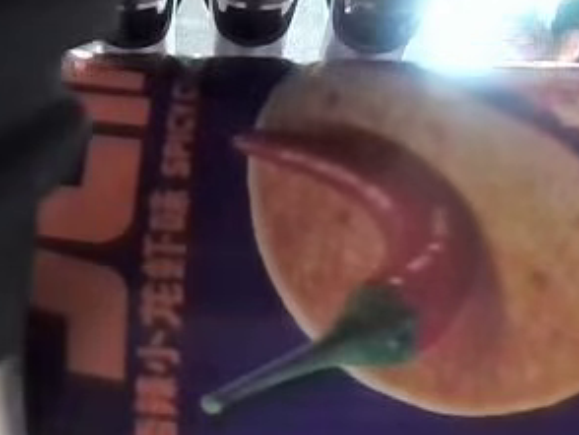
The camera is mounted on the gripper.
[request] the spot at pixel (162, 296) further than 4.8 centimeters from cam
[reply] yes
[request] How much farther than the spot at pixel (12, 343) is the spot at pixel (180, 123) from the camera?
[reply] about 2.6 centimeters
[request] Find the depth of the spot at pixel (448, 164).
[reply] about 9.1 centimeters
